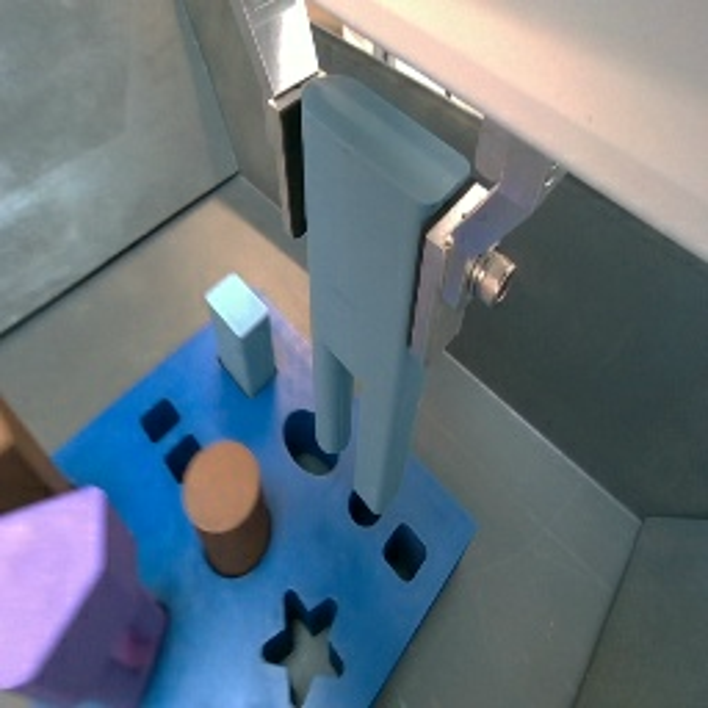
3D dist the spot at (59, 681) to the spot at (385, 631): 16 cm
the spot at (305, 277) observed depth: 45 cm
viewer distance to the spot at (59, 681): 16 cm
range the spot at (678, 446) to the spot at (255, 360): 30 cm
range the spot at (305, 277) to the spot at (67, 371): 23 cm
